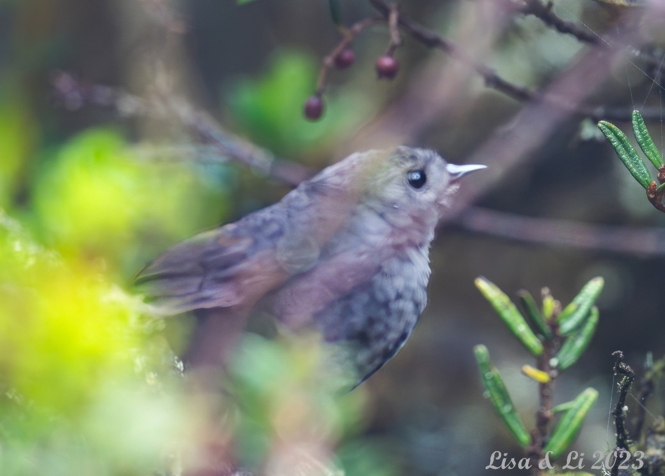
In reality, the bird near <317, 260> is 5.9 cm wide.
